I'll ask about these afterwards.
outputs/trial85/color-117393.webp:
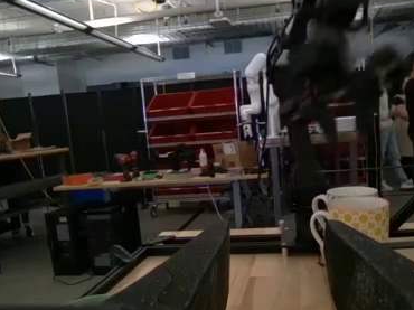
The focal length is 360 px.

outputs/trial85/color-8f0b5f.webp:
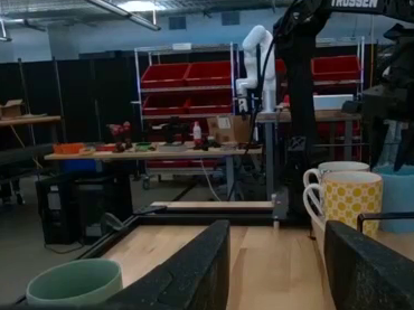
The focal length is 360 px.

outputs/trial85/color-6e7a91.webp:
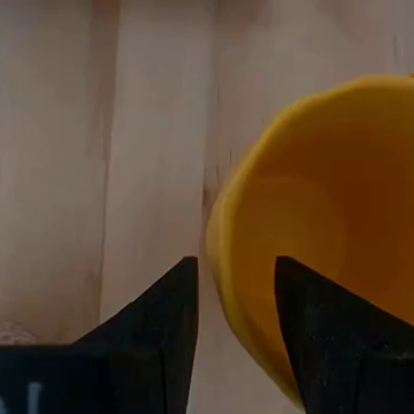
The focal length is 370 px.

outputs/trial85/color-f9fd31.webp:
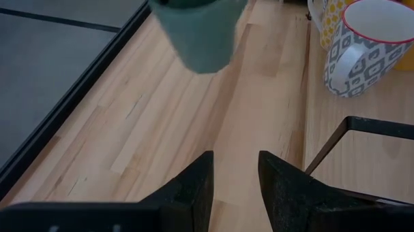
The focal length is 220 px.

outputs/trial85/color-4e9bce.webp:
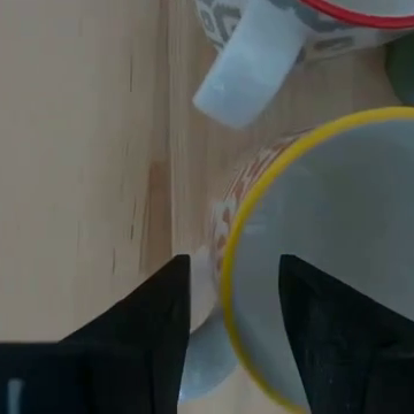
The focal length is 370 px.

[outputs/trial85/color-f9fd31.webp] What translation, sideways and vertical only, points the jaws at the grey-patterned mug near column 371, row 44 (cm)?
15.3 cm to the right and 5.7 cm up, roughly.

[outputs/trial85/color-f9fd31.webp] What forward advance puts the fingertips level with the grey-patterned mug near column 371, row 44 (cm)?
The grey-patterned mug near column 371, row 44 is 15.4 cm ahead.

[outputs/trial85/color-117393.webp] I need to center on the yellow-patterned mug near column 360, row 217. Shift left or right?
I'm going with right.

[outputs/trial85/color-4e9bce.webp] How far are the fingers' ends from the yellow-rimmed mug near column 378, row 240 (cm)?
Distance is 6.5 cm.

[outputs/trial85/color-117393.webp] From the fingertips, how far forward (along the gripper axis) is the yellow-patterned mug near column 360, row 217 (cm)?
Around 36.5 cm forward.

